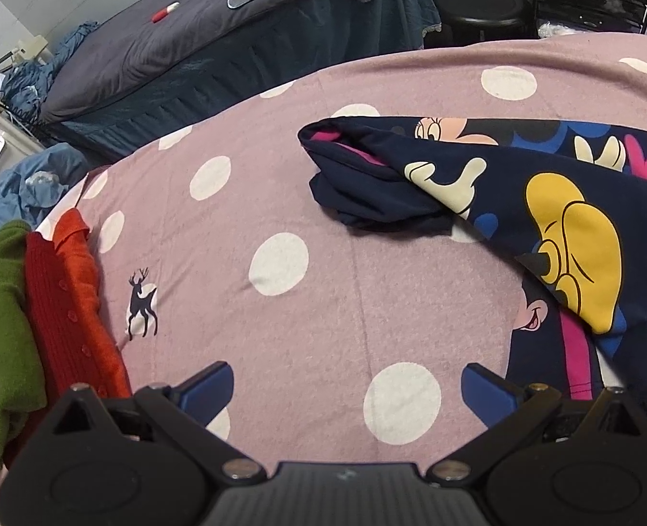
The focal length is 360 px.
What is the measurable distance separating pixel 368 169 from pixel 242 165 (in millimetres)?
188

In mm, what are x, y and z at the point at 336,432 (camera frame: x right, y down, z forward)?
(10, 149, 294)

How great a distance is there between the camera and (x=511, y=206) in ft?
0.864

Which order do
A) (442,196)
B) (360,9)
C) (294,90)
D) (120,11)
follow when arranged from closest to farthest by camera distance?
1. (442,196)
2. (294,90)
3. (360,9)
4. (120,11)

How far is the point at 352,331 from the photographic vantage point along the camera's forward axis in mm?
324

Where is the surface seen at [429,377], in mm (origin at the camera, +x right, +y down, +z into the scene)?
(89, 96, 284)

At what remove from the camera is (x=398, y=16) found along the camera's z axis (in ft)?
2.324

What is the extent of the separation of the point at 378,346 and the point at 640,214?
254 mm

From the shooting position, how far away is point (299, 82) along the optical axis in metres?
0.487

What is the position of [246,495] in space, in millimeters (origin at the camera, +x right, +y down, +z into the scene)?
(-14, 40, 52)

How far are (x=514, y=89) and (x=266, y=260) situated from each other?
0.350 meters

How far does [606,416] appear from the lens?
67mm

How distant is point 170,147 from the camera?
529 mm

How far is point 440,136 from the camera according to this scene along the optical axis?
33.2 cm

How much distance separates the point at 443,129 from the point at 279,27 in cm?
59.6

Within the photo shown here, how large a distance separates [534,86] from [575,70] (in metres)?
0.066

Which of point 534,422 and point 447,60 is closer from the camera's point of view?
point 534,422

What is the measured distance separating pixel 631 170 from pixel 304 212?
13.20 inches

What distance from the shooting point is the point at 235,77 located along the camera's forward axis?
34.82 inches

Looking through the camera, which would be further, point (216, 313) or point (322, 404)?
point (216, 313)

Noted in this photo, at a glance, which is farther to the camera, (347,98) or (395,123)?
(347,98)

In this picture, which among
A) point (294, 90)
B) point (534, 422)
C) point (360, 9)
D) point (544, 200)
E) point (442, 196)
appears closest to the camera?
point (534, 422)

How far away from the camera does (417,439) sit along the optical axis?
26.7cm
